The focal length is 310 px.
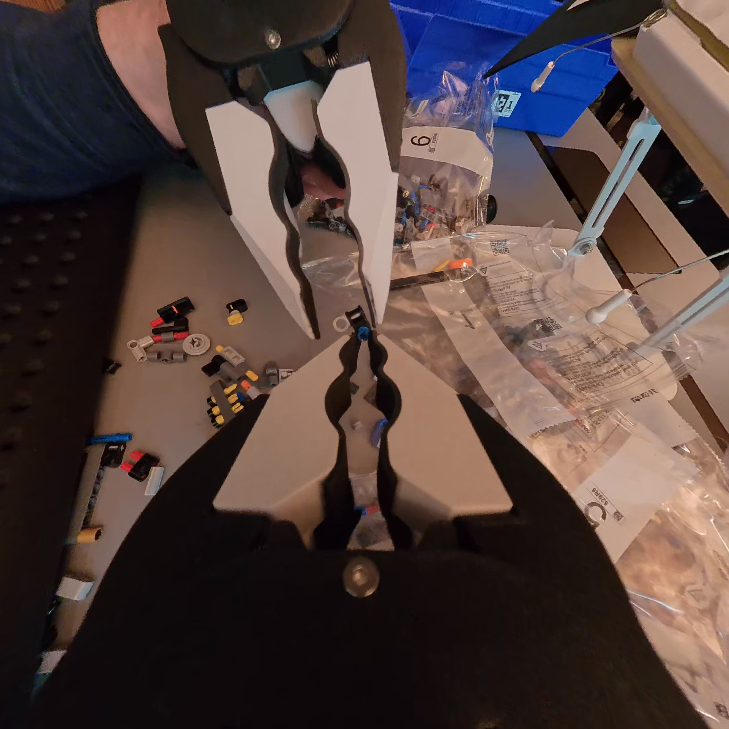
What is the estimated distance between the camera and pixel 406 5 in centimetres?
47.9

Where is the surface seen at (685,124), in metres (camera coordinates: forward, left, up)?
(0.188, -0.197, 0.147)

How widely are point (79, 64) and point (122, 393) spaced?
0.692ft

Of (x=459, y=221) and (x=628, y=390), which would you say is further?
(x=459, y=221)

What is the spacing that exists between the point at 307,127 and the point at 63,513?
9.48 inches

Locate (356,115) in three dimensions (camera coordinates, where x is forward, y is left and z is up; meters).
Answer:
(0.123, 0.003, 0.100)

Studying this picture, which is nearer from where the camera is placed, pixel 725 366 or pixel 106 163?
pixel 106 163

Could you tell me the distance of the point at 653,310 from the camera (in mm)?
350

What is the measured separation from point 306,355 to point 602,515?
23.1 cm

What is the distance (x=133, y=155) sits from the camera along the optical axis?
23.6cm

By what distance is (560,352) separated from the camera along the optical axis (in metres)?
0.25

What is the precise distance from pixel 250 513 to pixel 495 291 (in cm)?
29.7

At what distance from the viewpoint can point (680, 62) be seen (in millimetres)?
180

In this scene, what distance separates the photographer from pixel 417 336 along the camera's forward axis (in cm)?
26.8

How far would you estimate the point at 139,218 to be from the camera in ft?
0.92

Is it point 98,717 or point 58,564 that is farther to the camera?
point 58,564

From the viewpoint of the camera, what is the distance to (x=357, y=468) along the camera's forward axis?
216 mm
